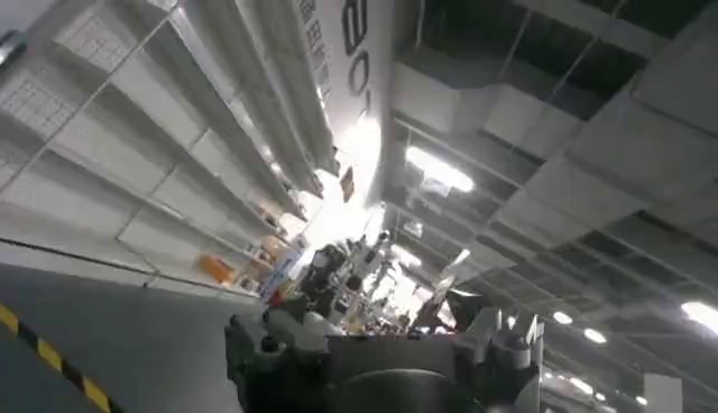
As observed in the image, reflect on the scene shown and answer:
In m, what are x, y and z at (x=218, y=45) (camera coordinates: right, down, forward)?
(-0.854, -0.987, 2.161)

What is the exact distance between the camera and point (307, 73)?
8.410 feet

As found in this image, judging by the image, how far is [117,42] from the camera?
5.401 ft

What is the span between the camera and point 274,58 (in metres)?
2.537

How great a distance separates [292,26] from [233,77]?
22.01 inches

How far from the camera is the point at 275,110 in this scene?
104.35 inches

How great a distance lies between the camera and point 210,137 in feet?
8.673

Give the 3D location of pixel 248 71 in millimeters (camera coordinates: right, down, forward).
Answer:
(-719, -890, 2314)

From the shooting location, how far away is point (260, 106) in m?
2.683

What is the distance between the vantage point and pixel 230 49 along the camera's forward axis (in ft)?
7.125

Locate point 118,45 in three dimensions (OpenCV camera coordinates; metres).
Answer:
(-1.115, -0.760, 1.654)

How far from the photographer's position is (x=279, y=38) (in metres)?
2.313

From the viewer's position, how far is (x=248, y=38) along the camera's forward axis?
200.3 centimetres
